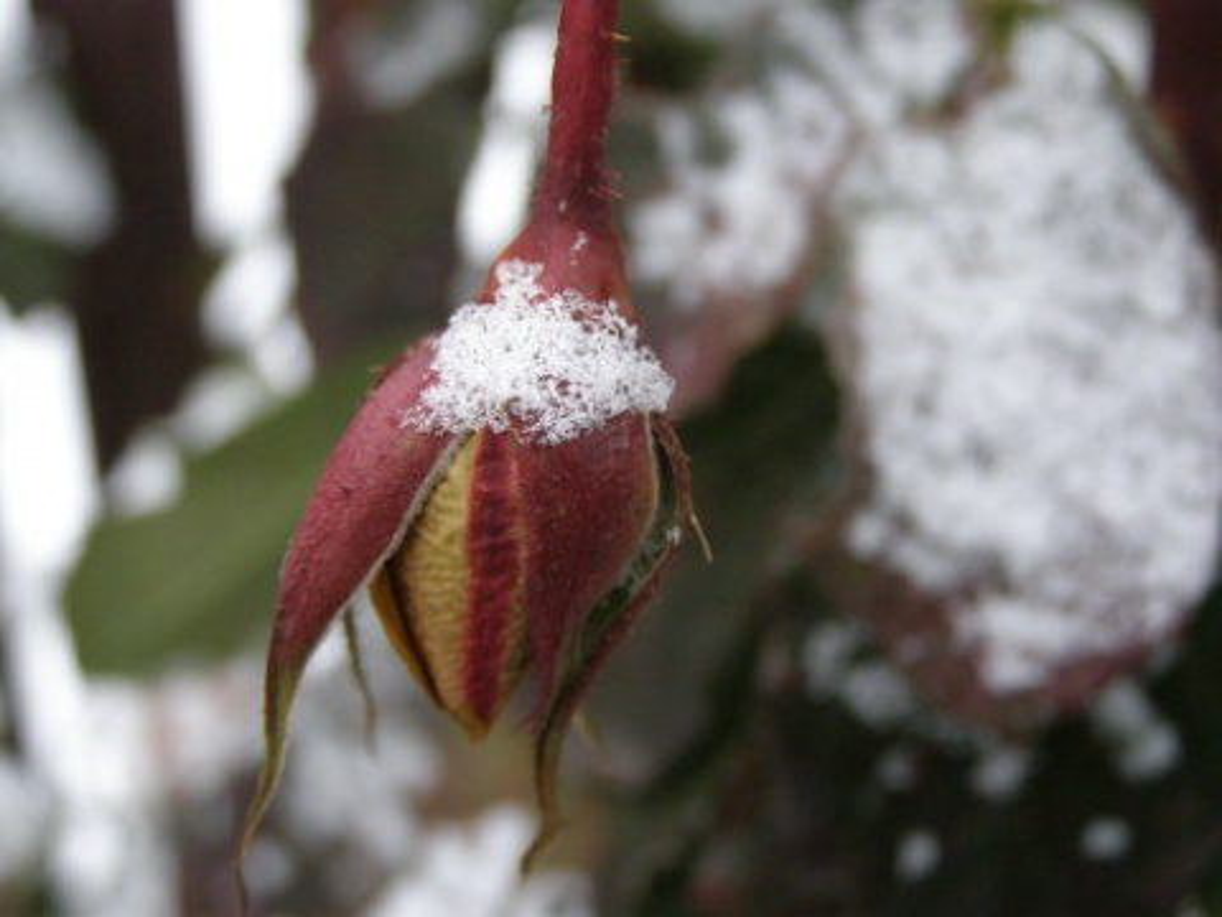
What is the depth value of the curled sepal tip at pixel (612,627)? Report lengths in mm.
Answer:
137 mm
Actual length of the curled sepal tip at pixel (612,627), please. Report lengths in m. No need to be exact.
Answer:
0.02 m
